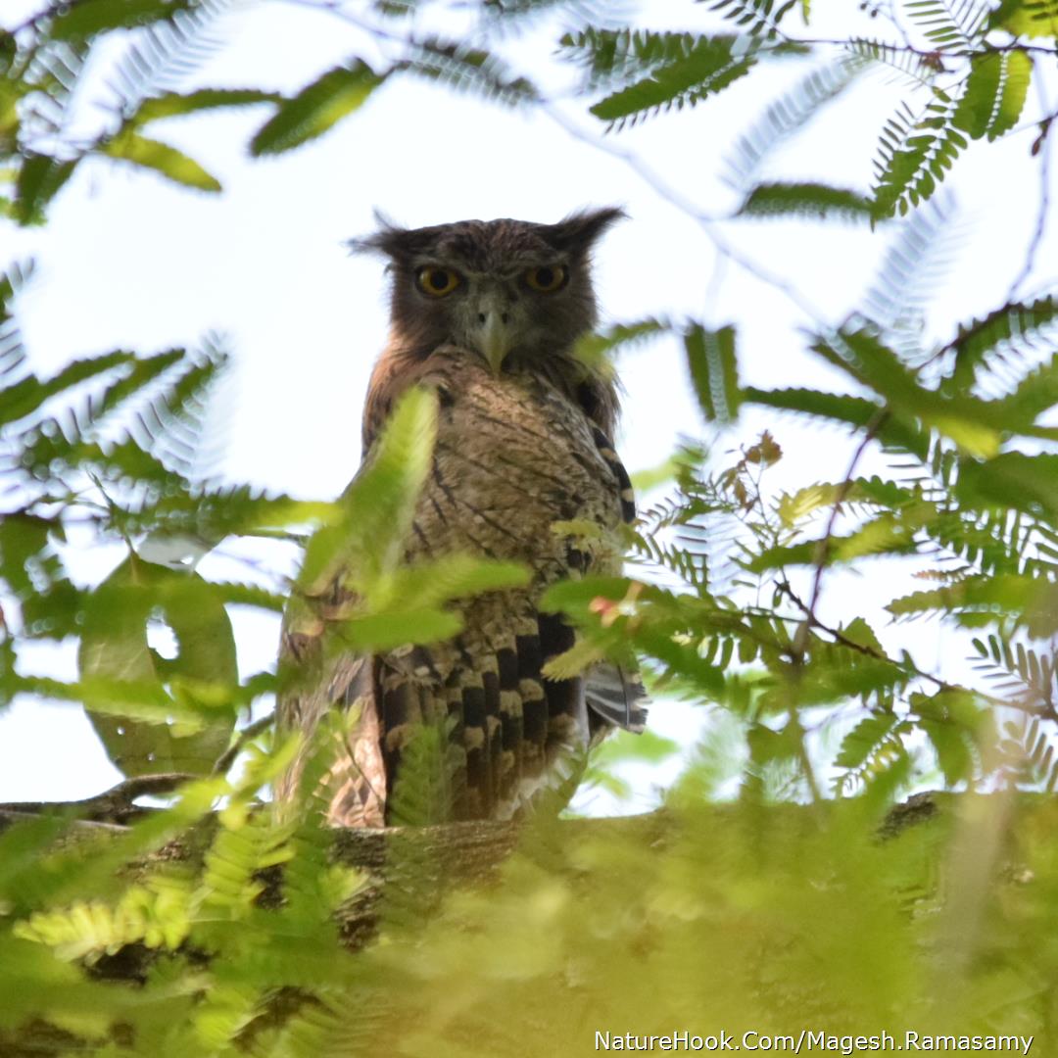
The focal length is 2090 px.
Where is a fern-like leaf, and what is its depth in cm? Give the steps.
Position in the image: (679, 81)
Edges: (599, 118), (751, 50)
Size in pixels = sqrt((751 - 599)^2 + (118 - 50)^2) = 167 px
Real size ≈ 10.3 cm
Distance = focal length * real size / size in pixels = 2090 * 10.3 / 167 = 128.9 cm
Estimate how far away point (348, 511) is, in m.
1.087
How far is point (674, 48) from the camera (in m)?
1.297
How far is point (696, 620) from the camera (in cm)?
120.8
